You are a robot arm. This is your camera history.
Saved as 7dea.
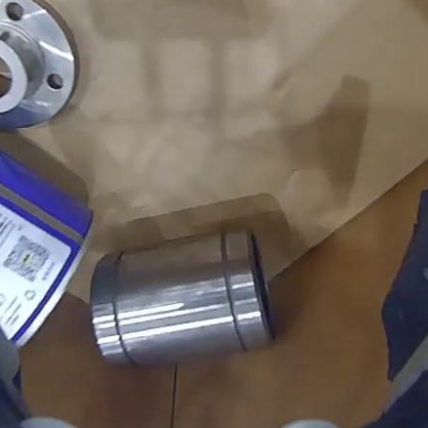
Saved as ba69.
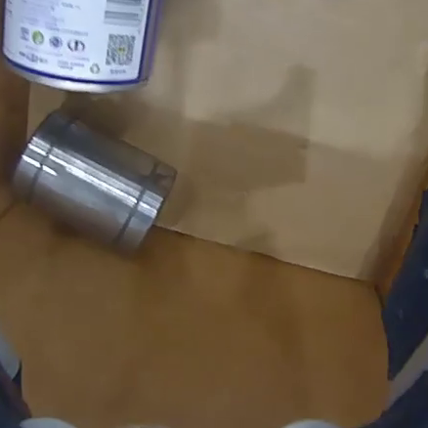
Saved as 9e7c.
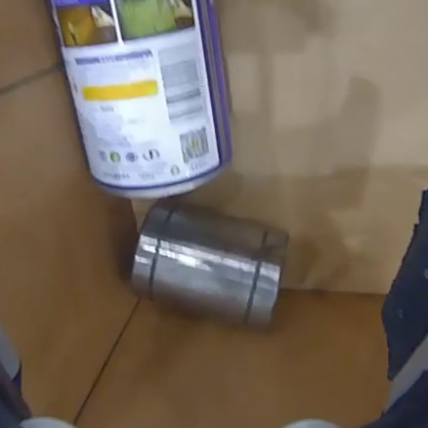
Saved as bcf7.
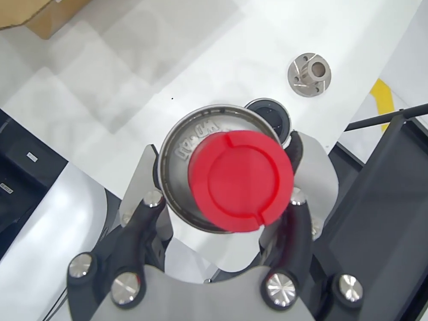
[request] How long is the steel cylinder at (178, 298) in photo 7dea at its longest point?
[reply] 7.2 cm
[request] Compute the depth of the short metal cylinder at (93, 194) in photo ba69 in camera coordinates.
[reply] 21.6 cm
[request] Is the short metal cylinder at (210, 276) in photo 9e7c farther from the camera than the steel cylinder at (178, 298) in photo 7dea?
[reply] yep
